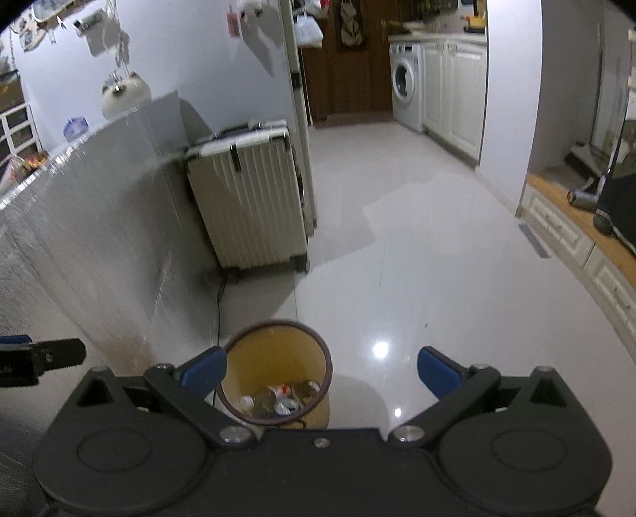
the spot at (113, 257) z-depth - 17.2 inches
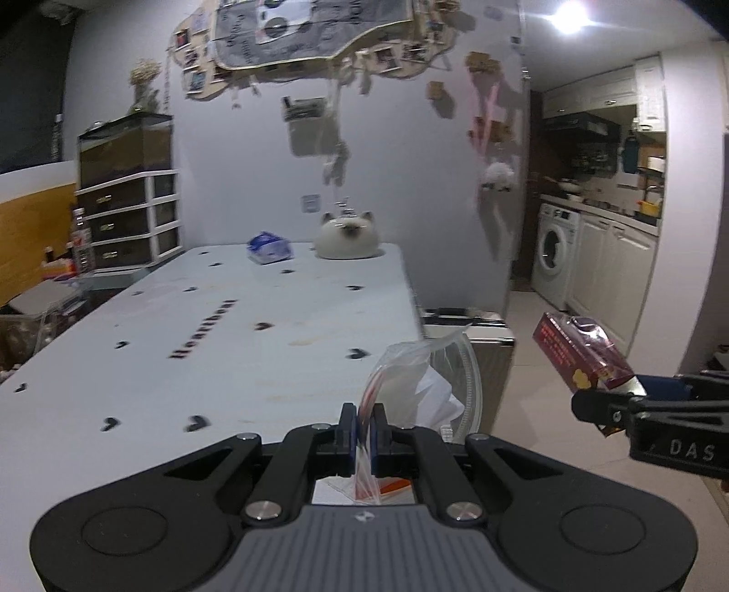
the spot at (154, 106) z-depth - 32.4 inches
